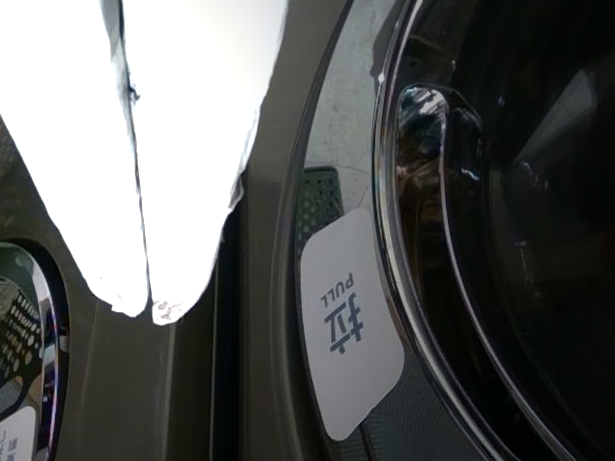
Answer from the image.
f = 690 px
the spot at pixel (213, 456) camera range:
366 millimetres.
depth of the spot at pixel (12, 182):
689 millimetres.
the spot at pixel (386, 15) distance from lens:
357 millimetres.
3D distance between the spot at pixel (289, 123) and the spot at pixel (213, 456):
194 millimetres.
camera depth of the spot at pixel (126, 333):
414 millimetres.
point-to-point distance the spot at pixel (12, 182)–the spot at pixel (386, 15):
482 millimetres.
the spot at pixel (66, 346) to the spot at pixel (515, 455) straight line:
307 millimetres.
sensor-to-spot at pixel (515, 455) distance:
214 millimetres.
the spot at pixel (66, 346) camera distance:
431 millimetres.
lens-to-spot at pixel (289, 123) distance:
408 millimetres.
